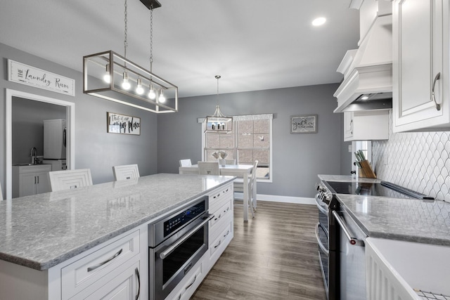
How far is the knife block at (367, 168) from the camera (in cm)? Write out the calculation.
Endpoints: (366, 159), (366, 178)
Physical span ≈ 21.5 cm
Apparent span = 178 - 159 = 19 px
Focal length ≈ 210 px
Distance = focal length · physical span / apparent span = 210 · 21.5 / 19 = 237.6 cm
